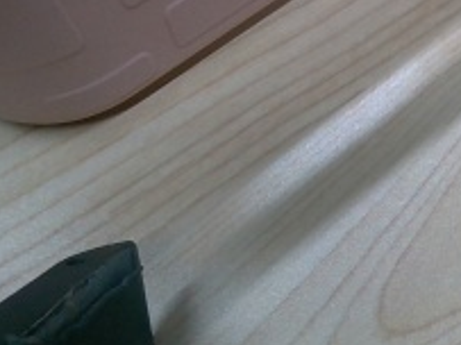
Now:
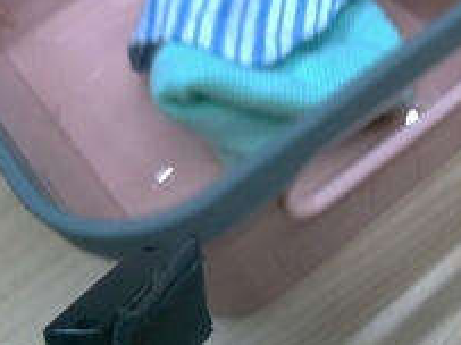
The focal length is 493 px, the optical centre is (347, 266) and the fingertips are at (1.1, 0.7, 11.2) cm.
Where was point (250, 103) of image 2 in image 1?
out of view
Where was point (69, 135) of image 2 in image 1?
out of view
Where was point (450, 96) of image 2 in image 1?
out of view
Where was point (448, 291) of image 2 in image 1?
[436, 92]
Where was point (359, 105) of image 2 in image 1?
out of view
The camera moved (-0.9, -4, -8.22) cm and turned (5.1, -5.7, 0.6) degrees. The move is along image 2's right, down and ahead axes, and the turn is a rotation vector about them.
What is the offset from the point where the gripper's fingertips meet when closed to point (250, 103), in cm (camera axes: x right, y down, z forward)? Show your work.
In image 1: out of view, so can't triangulate
Depth ~ 19.5 cm
Right of the camera = (x - centre x) * depth / focal length = (250 - 347) * 19.5 / 493 = -3.8 cm
Down from the camera = (y - centre y) * depth / focal length = (103 - 266) * 19.5 / 493 = -6.4 cm
Offset = (right, down, depth) - fingertips = (-3.8, -6.4, 19.5) - (1.1, 0.7, 11.2) = (-4.9, -7.1, 8.3) cm
Between the fingers? no
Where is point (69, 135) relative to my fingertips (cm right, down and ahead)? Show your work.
In image 1: out of view, so can't triangulate
Depth ~ 24.6 cm
Right of the camera = (x - centre x) * depth / focal length = (69 - 347) * 24.6 / 493 = -13.9 cm
Down from the camera = (y - centre y) * depth / focal length = (135 - 266) * 24.6 / 493 = -6.5 cm
Offset = (right, down, depth) - fingertips = (-13.9, -6.5, 24.6) - (1.1, 0.7, 11.2) = (-15.0, -7.2, 13.4) cm
Between the fingers? no
